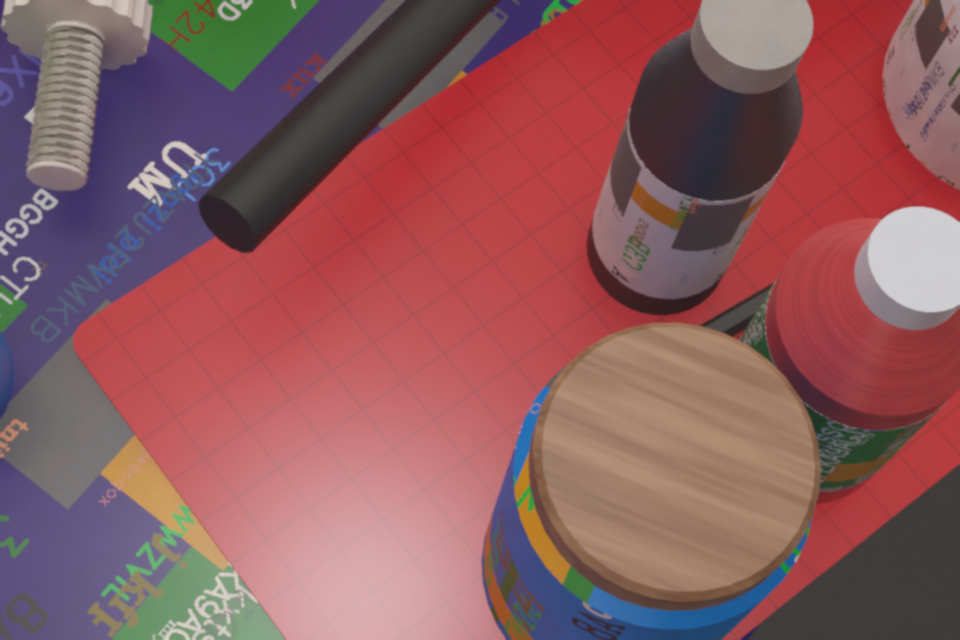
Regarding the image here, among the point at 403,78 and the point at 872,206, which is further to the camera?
the point at 872,206

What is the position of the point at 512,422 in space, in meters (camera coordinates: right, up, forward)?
(0.011, -0.033, 0.591)

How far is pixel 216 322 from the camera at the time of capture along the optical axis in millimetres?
595

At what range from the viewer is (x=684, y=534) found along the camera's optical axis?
0.45m

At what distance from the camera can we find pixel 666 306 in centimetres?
60.2

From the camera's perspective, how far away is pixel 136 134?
0.62 meters

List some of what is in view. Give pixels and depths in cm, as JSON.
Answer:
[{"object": "bottle", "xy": [866, 336], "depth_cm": 49.2}, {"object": "jar", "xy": [651, 492], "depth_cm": 45.6}]

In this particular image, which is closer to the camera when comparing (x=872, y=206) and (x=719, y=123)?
(x=719, y=123)

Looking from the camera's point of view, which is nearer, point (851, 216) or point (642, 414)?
point (642, 414)

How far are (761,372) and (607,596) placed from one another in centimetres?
7.0

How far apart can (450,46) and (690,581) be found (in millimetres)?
213

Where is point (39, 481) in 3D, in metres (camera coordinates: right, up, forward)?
(-0.138, -0.051, 0.573)

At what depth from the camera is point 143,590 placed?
1.849 ft

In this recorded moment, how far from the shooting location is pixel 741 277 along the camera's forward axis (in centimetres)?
61.7

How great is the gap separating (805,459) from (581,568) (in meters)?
0.06

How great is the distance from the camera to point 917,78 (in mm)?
609

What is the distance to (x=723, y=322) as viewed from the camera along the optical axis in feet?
1.97

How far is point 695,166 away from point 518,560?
0.12 metres
